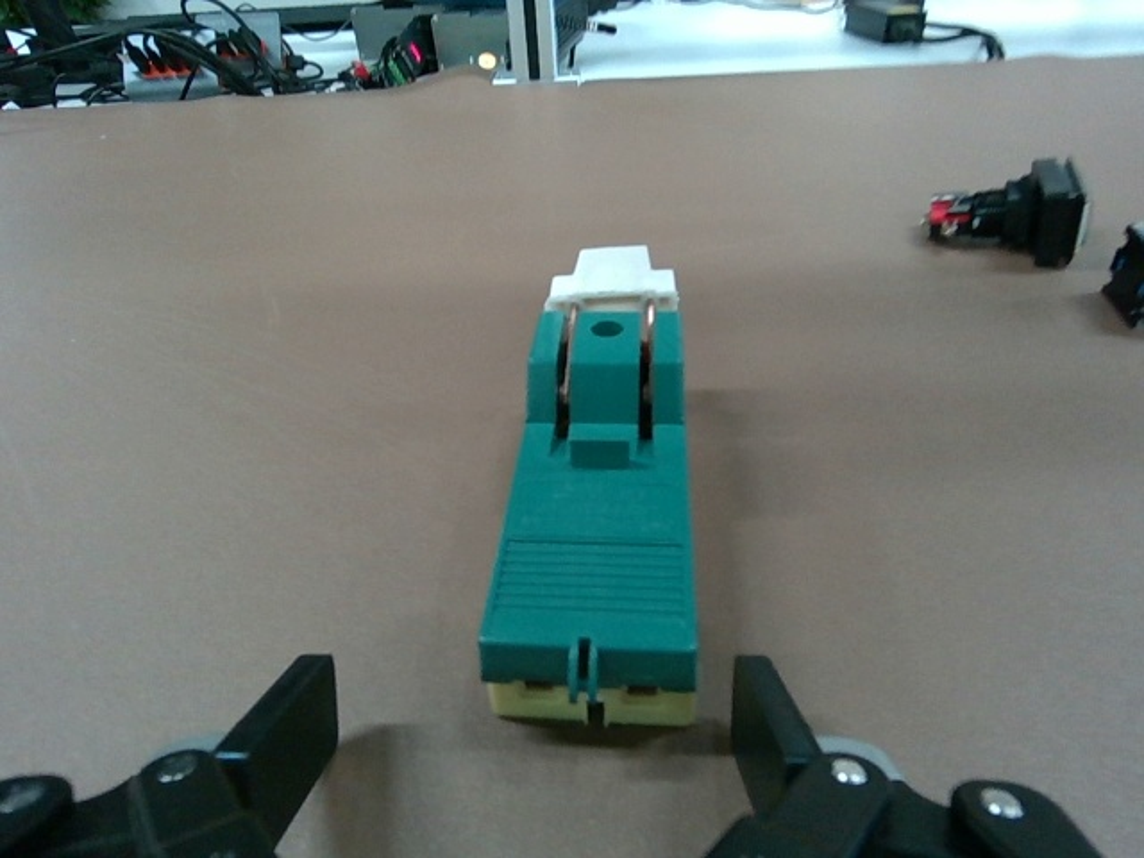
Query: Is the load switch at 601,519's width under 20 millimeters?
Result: Nope
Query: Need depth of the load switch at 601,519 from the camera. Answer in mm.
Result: Approx. 158 millimeters
